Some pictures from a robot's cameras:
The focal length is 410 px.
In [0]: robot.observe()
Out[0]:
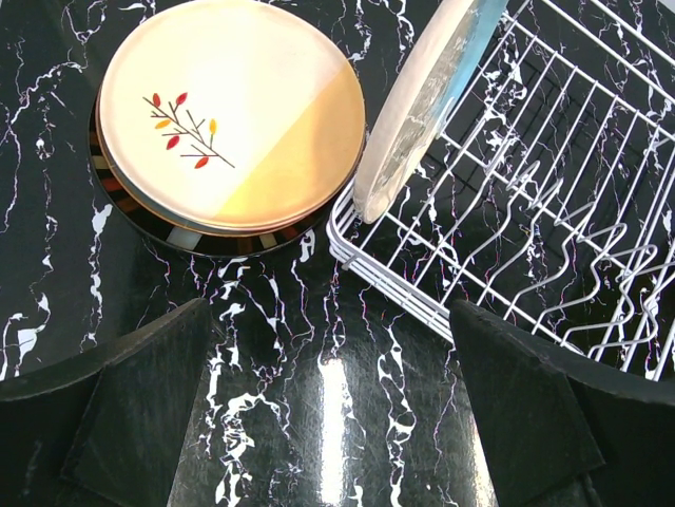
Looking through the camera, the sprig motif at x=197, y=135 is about 322 mm away.
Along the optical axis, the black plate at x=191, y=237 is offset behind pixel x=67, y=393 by 263 mm.
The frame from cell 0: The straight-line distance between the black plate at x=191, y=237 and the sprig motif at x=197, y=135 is 80 mm.
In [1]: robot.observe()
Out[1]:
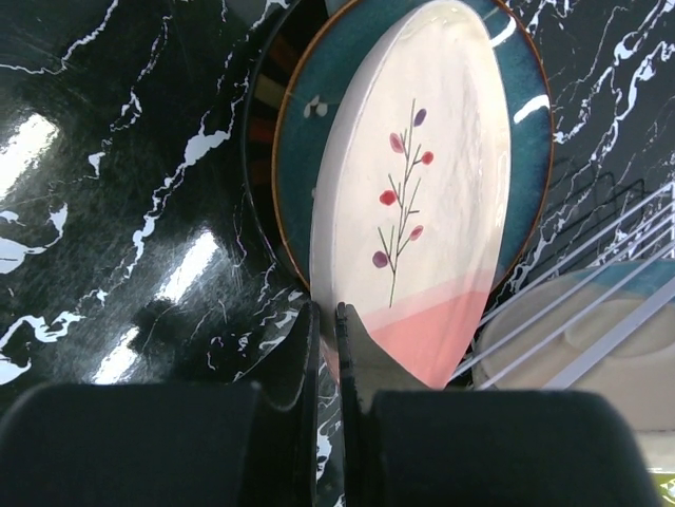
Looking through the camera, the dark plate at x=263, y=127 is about 212 mm away.
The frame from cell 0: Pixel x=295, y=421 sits 347 mm from the camera.
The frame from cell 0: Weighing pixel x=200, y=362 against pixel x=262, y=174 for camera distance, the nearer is pixel x=200, y=362.
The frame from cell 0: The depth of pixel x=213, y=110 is 329 mm.
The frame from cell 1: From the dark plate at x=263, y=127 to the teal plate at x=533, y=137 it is 195 mm.
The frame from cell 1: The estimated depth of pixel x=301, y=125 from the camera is 214 mm.
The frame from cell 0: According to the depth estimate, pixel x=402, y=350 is 379 mm from the camera.
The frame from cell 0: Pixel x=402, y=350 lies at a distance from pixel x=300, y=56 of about 275 mm.
